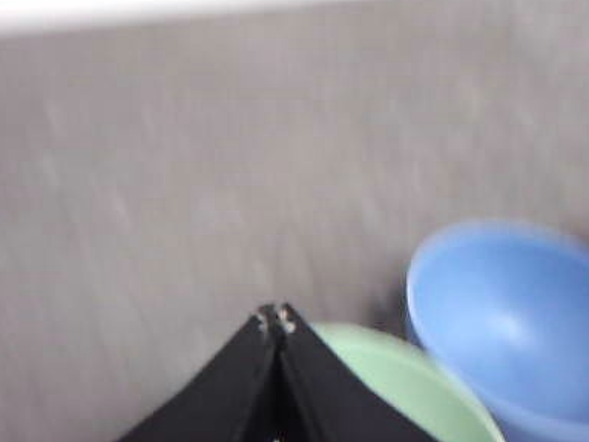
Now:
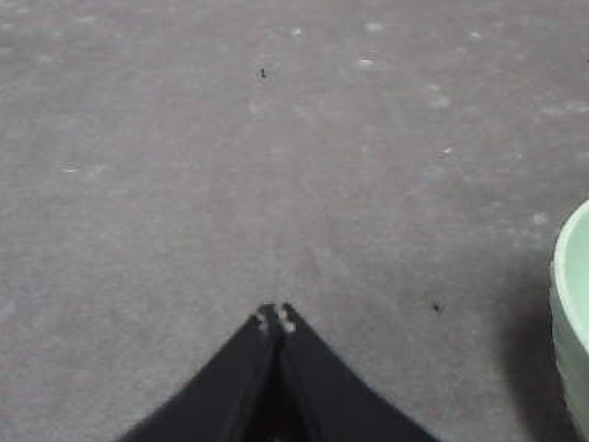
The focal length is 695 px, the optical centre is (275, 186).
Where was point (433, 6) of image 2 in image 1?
[114, 101]
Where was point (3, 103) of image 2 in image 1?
out of view
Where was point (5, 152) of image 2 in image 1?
out of view
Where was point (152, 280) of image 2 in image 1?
out of view
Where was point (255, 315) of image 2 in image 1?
on the gripper
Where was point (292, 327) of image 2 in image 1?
on the gripper
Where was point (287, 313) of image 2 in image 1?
on the gripper
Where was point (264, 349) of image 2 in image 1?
on the gripper
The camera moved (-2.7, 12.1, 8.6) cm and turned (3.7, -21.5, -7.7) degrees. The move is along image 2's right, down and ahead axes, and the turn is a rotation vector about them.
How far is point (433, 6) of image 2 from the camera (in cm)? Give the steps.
Match in image 1: (114, 101)
Lens distortion: small
Without the rotation = (114, 101) rotated by (-3.7, 21.5, 7.7) degrees = (387, 145)
Disparity in y = 145 - 6 = 139 px
Pixels from centre = 145 - 186 = -41 px
Depth = (focal length × move down - pixels from centre × move ahead) / disparity = (695 × 12.1 - (-41) × 8.6) / 139 = (8409.5 - (-352.6)) / 139 = 8762.1 / 139 = 63.0 cm
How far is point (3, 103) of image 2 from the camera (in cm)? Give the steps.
Match in image 1: out of view, so can't triangulate
Depth ≈ 50.3 cm
